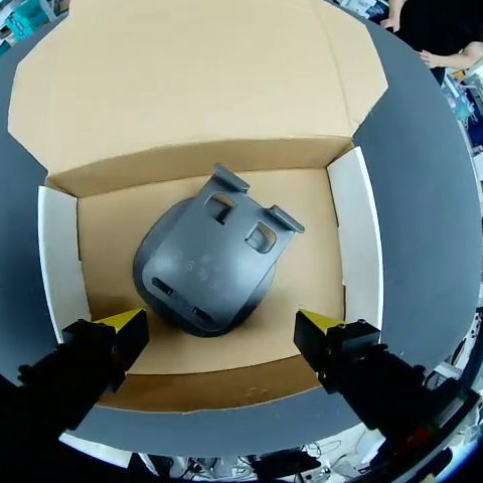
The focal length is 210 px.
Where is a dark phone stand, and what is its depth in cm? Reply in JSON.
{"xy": [209, 265], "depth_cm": 10.9}
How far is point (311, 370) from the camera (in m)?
0.110
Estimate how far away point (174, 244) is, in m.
0.109
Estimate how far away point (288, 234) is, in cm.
11.2
